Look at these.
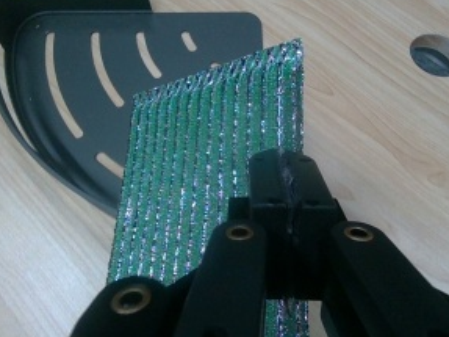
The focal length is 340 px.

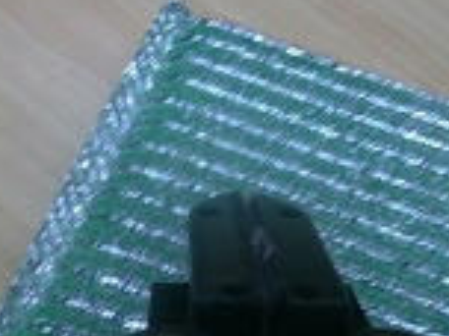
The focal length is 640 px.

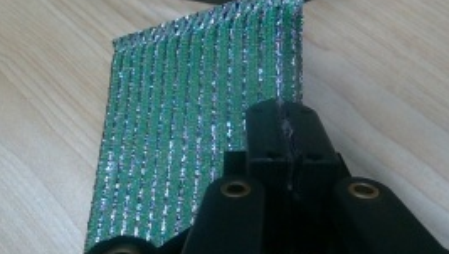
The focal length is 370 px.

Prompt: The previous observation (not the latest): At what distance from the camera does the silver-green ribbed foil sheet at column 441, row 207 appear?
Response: 5.9 inches

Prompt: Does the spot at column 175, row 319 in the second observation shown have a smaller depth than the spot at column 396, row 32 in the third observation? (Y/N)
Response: Y

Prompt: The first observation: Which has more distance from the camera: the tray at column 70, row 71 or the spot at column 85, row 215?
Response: The tray at column 70, row 71

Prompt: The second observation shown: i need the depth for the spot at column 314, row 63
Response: 6.5 inches

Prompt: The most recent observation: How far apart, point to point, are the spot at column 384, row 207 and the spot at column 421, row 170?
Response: 4.2 inches

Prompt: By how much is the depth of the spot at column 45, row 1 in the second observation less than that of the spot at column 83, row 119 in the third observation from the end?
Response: 4.2 inches

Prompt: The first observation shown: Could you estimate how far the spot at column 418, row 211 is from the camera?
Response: 9.4 inches

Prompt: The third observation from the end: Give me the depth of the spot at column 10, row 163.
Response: 10.4 inches

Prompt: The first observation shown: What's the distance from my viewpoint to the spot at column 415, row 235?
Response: 9.1 inches

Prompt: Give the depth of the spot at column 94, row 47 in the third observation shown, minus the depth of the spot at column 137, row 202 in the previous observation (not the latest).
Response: 2.1 inches

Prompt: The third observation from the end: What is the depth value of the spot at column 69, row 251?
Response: 9.3 inches

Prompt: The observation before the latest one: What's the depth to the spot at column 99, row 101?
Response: 6.1 inches

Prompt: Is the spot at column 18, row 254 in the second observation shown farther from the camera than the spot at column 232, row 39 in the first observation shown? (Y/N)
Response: N

